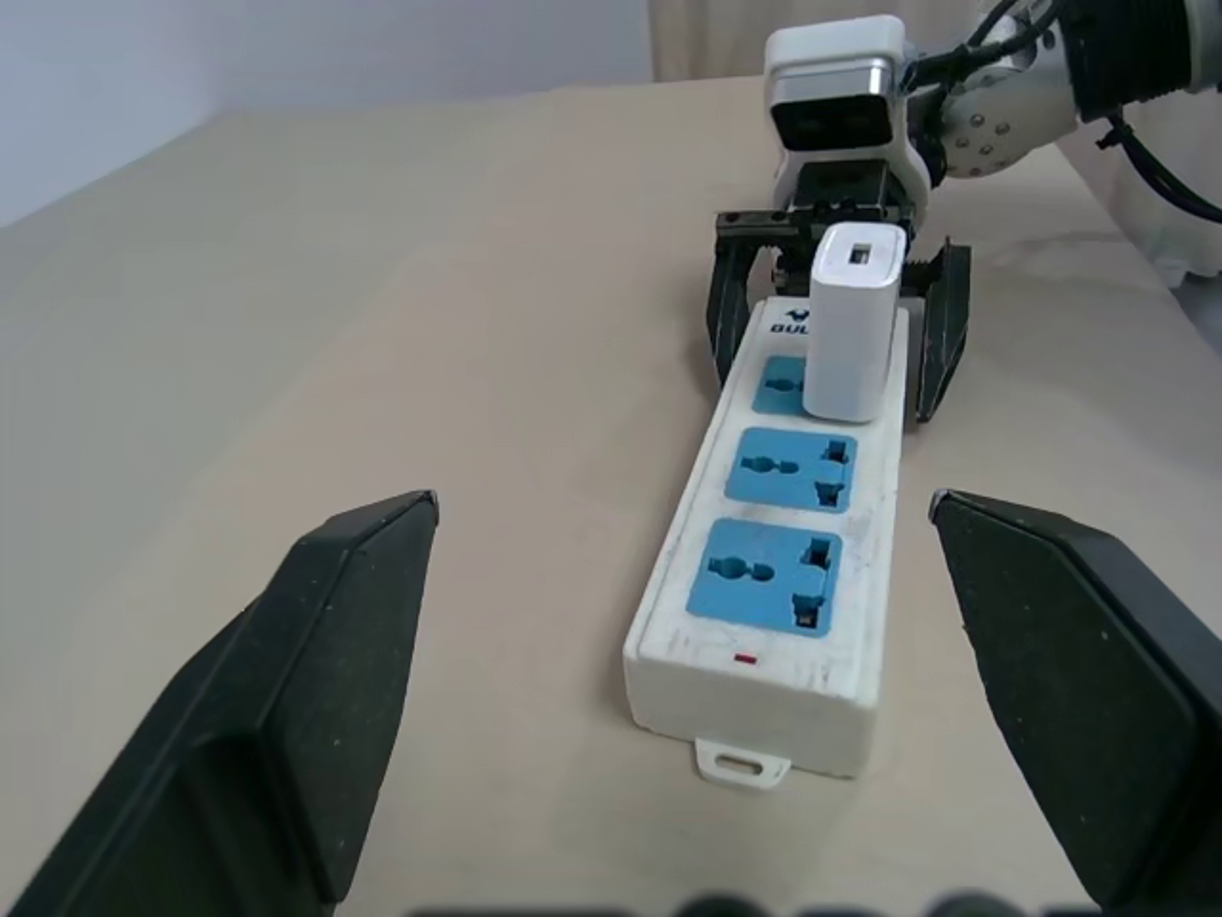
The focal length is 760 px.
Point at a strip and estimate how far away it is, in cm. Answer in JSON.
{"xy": [783, 612], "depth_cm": 18.2}
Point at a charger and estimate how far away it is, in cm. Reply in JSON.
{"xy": [856, 316], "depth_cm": 20.9}
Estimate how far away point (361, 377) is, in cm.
35.8
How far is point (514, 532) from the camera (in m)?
0.263
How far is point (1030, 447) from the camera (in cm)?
25.8
